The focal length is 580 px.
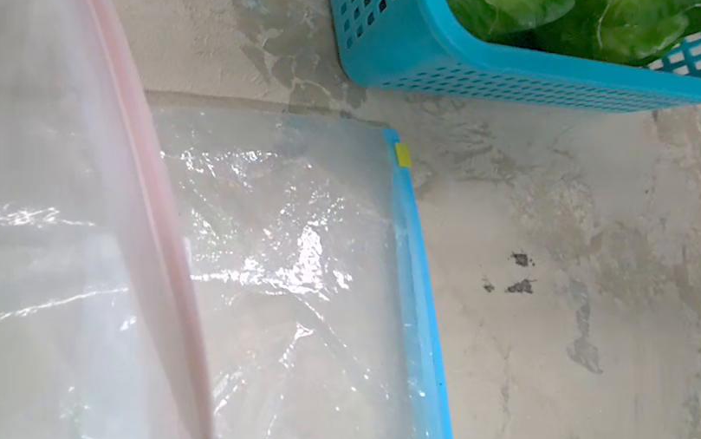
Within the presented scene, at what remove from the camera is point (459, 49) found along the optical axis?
26.3 cm

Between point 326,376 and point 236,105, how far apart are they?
140 millimetres

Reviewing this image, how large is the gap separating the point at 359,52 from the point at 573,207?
0.717ft

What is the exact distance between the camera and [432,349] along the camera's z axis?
35.5cm

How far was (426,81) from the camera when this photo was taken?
1.137 ft

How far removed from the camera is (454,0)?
0.317 m

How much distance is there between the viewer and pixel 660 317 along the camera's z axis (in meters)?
0.505

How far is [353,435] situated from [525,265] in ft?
0.573

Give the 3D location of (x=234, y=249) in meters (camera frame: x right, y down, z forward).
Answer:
(-0.060, 0.014, 0.292)

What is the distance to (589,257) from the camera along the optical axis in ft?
1.546

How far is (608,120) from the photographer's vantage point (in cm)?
52.9

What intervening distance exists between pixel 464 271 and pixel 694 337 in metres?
0.234

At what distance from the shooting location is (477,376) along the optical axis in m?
0.377

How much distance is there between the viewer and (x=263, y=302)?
0.297 metres

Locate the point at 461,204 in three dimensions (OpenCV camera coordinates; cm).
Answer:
(6.6, -1.1, 40.2)

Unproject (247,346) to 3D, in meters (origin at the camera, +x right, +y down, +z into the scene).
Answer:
(-0.052, 0.057, 0.287)

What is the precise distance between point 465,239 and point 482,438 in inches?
4.20

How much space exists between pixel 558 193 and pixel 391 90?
16.7cm
